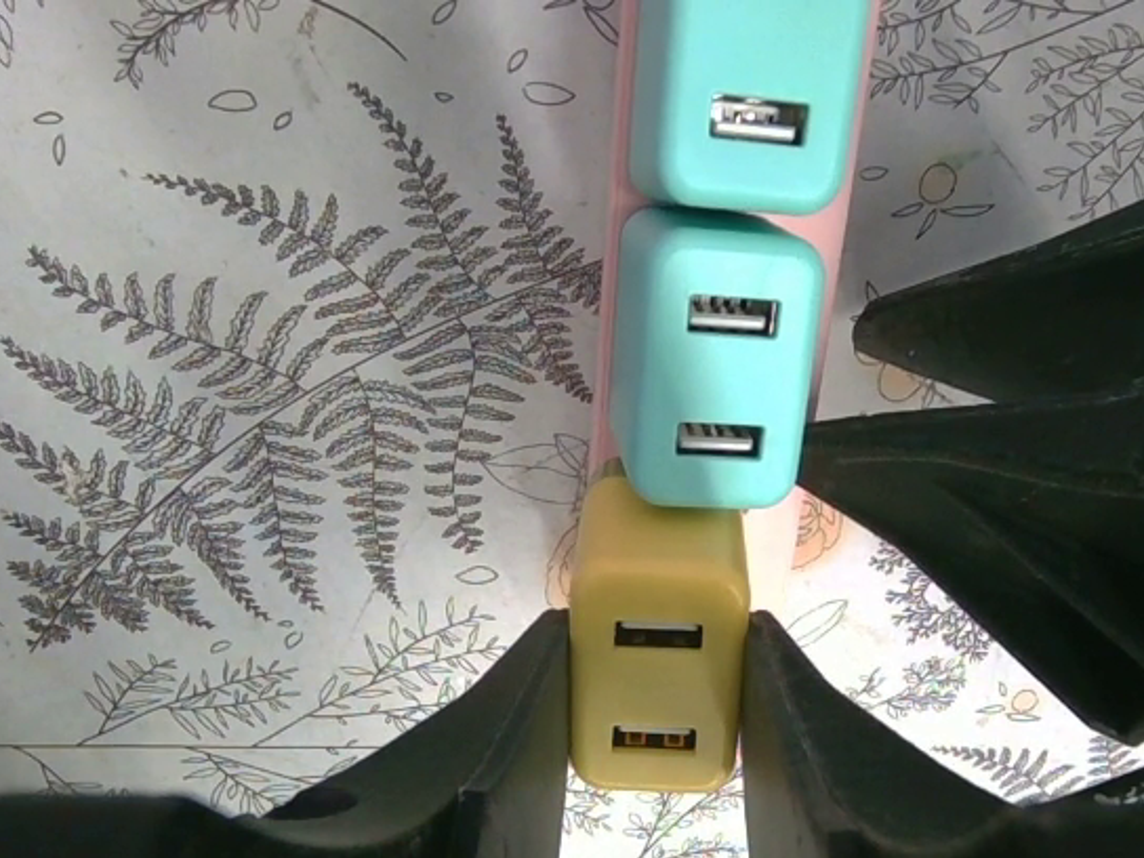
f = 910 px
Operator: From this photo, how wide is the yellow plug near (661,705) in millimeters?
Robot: Maybe 25mm.
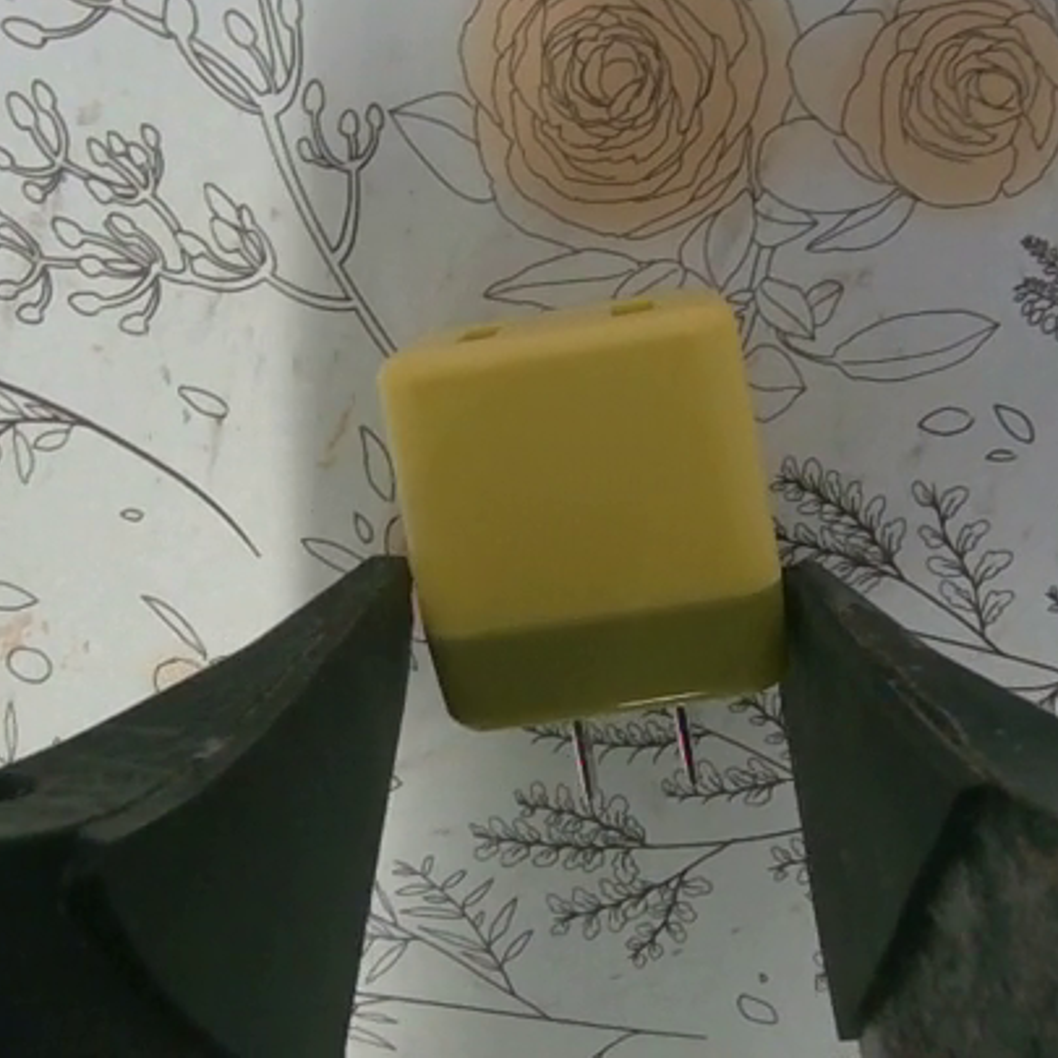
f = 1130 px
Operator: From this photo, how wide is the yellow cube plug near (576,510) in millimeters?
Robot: Maybe 42mm.
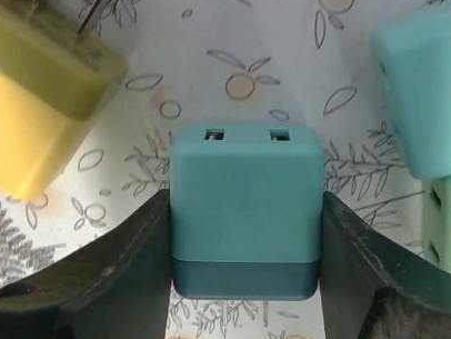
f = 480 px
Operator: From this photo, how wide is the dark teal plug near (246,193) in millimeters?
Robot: Maybe 40mm.
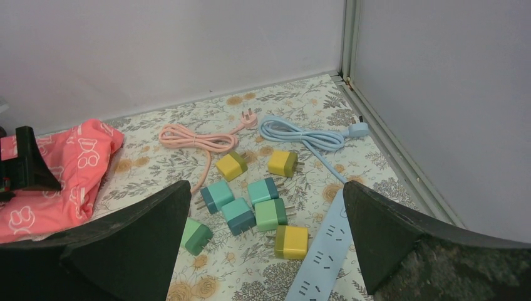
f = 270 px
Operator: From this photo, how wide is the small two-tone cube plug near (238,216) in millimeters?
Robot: Maybe 41mm.
